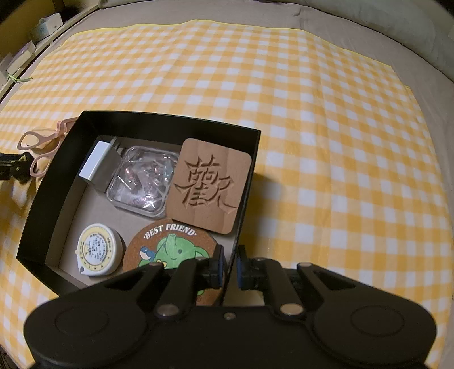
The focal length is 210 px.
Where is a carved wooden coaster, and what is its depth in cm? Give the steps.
Position in the image: (208, 184)
Opposite edges: (195, 226), (219, 145)
Size in pixels = sqrt((219 - 195)**2 + (226 - 145)**2) = 84 px
Actual size ~ 7.4 cm
Distance = focal length * actual size / size in pixels = 210 * 7.4 / 84 = 18.5 cm
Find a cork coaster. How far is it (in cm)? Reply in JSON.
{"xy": [170, 243], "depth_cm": 18.4}
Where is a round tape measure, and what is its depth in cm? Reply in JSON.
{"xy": [96, 250], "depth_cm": 16.9}
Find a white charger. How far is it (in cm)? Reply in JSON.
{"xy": [96, 164], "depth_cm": 18.6}
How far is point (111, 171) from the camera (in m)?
0.207
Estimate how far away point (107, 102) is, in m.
0.276
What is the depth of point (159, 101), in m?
0.269
